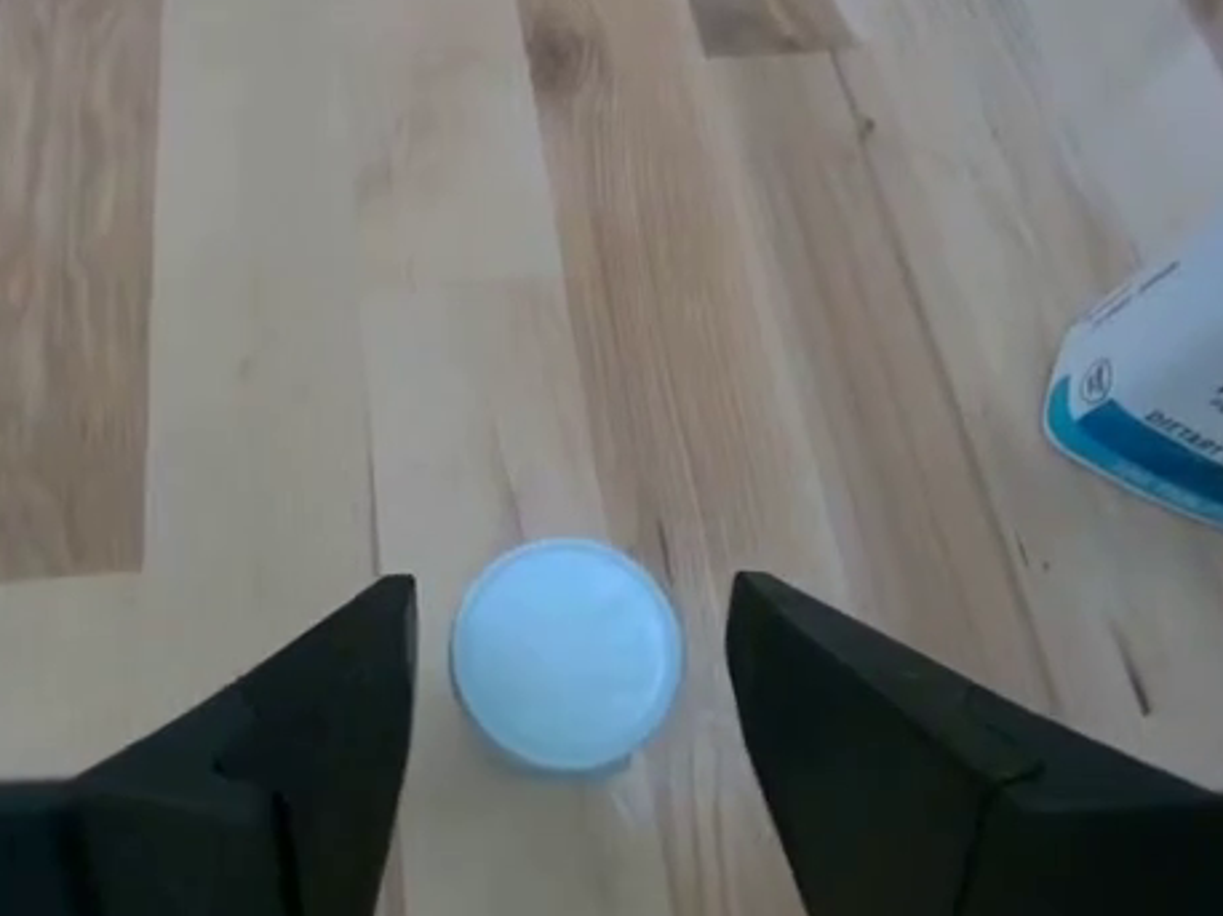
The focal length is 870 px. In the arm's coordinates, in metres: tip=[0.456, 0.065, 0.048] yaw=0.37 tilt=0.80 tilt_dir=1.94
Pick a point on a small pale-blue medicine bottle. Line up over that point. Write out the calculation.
Small pale-blue medicine bottle: at (564, 655)
Going straight down, the gripper lands at: (589, 618)
Error right in the image ≈ -0.004 m
Error up in the image ≈ -0.007 m
Image right, in the arm's axes = (cos(yaw), sin(yaw)) = (cos(0.37), sin(0.37)) = (0.932, 0.362)
Image up, in the arm's axes = (-sin(yaw), cos(yaw)) = (-0.362, 0.932)
Move = error right × image right + error up × image up = -0.004 × (0.932, 0.362) + (-0.007) × (-0.362, 0.932) = (-0.001, -0.008) m
Target = tip + move = (0.456, 0.065) + (-0.001, -0.008) = (0.455, 0.057) m
Length of the move = √((-0.001)² + (-0.008)²) = 0.008 m
Lined up before the move (within 0.02 m)? 0.008 < 0.02, so yes
